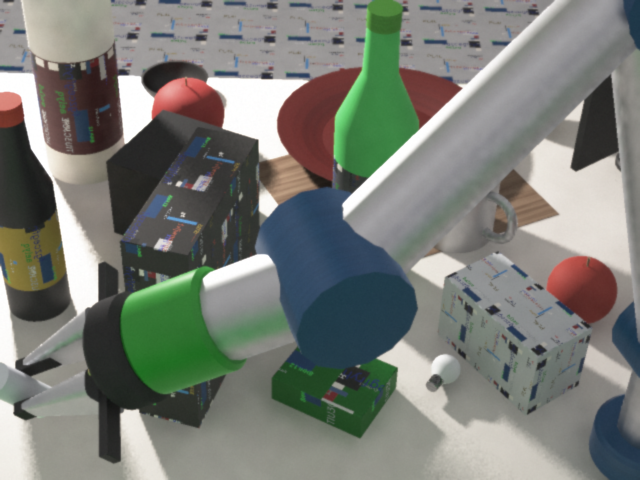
**Question:** Distance of the box at [513, 332] relative to the bulb at [443, 372]?
**Answer:** Somewhere around 7.8 centimeters.

**Question:** How far off is the spot at [136, 166] from the bottle at [28, 223]?
**Answer:** Just about 14.9 centimeters.

**Question:** Give me the range from the camera to the box at [513, 332].
**Answer:** 100.2 centimeters, roughly.

**Question:** Based on this photo, what's the distance between the spot at [31, 289] and the spot at [63, 210]?
**Answer:** I'd say 17.4 centimeters.

**Question:** Estimate the real-world distance between the spot at [73, 30] and the spot at [161, 336].
**Answer:** I'd say 59.5 centimeters.

